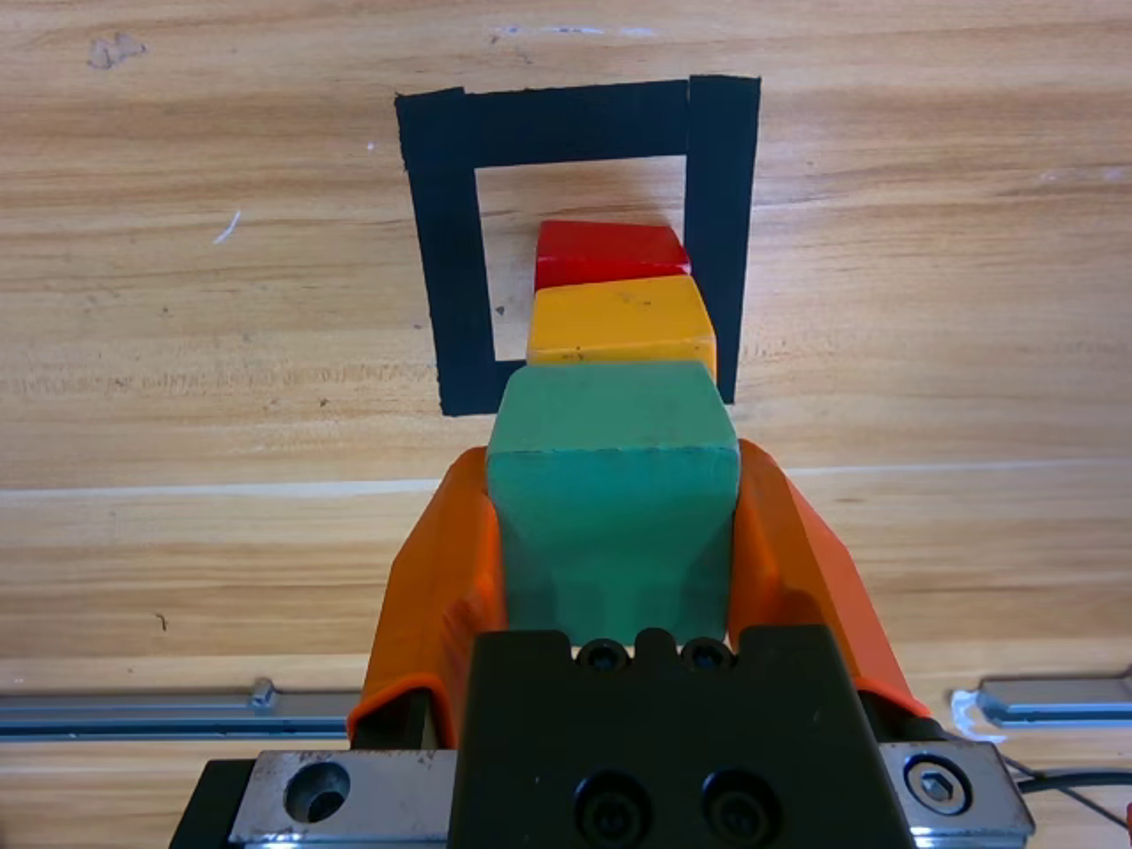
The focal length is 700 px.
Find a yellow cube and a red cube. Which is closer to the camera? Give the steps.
Yellow cube: pixel (655, 317), depth ≈ 15.2 cm
Red cube: pixel (579, 252), depth ≈ 18.7 cm
Depths: 15.2 < 18.7
Closer: yellow cube
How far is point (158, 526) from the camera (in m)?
0.274
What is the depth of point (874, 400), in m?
0.240
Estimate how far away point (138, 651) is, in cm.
31.0
